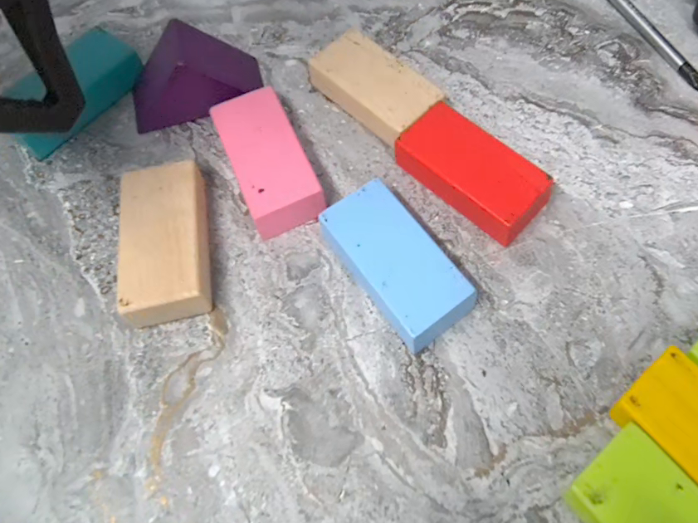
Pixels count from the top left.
The real-world width of the pink brick at column 266, row 160 is close to 1 in.
From the viewpoint of this photo, the pink brick at column 266, row 160 is 9 in away.
